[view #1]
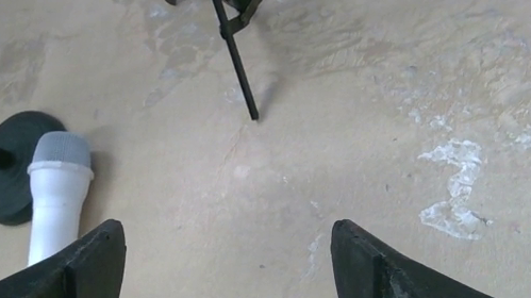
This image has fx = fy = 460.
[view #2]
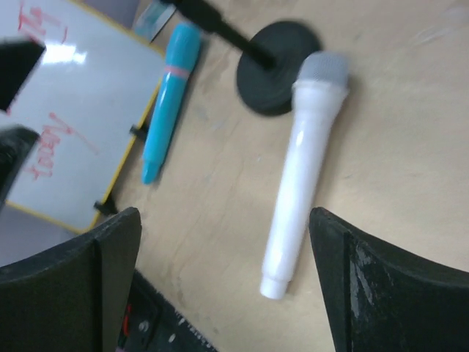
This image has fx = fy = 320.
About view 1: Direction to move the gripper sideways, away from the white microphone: right.
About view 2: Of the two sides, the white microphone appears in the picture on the right.
